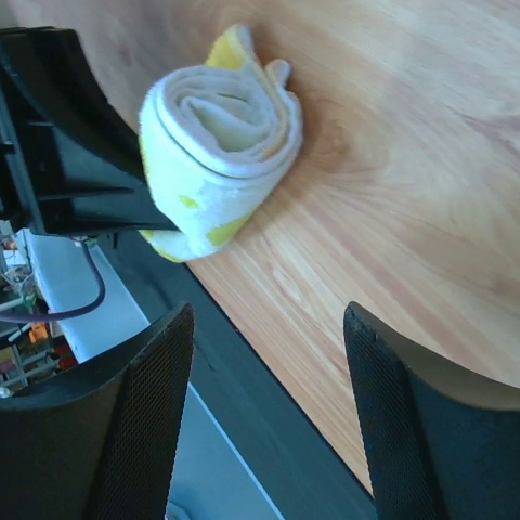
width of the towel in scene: 3.3 inches
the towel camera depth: 6.5 inches
